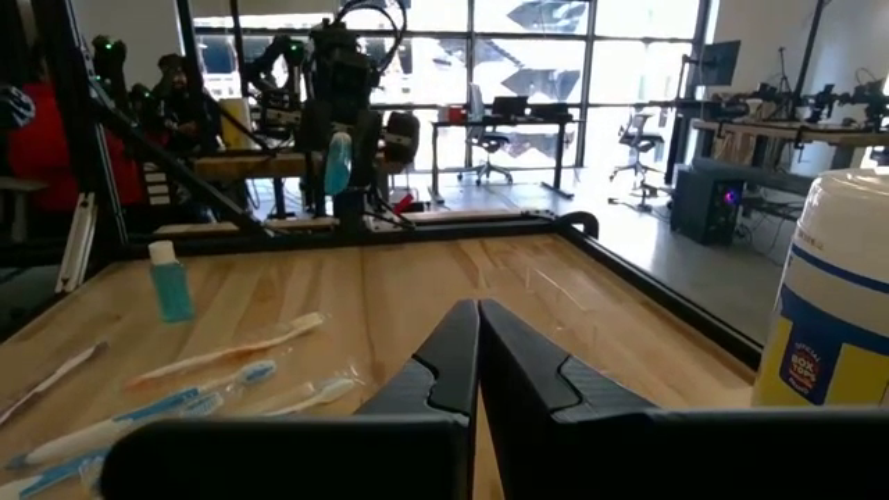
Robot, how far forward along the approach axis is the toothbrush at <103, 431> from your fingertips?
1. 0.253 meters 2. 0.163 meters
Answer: 2
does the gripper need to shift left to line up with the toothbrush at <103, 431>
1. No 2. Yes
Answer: 2
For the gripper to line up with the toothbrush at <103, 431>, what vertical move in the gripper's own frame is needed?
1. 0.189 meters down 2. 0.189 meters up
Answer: 1
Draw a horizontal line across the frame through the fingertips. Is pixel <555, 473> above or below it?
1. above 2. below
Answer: 2
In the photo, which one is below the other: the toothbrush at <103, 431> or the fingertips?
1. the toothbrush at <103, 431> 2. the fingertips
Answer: 1
